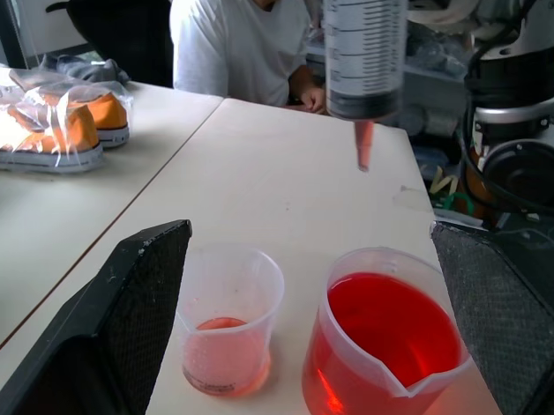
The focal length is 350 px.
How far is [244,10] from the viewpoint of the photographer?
2.789 ft

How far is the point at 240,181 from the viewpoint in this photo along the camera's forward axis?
479mm

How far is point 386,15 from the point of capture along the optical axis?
0.544 ft

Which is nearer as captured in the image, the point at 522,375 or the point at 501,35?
the point at 522,375

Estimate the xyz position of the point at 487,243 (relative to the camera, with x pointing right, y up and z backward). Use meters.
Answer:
(0.044, -0.008, -0.073)

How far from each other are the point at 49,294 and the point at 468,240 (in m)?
0.323

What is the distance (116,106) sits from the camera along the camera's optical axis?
48.6 centimetres

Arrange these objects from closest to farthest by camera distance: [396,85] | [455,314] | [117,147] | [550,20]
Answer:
[455,314]
[396,85]
[550,20]
[117,147]

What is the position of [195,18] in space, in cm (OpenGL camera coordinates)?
(-19.4, 44.9, -82.2)

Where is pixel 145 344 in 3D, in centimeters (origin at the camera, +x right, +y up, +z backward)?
(-2.6, -2.8, -7.0)

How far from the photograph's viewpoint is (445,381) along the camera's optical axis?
0.178 m

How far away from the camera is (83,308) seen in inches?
2.35

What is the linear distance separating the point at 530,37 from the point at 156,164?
42.7 cm

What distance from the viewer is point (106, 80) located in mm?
657

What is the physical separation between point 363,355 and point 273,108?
65.9 centimetres

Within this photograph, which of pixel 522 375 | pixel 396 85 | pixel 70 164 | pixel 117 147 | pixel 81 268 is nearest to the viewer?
pixel 522 375

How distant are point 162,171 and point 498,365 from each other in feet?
1.501

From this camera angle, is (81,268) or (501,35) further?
(81,268)

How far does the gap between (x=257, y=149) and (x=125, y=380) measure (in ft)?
1.697

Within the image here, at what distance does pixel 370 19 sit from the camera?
0.167m

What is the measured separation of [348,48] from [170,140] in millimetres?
425

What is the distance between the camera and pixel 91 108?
0.475 m

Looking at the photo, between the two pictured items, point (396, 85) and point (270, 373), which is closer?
point (396, 85)
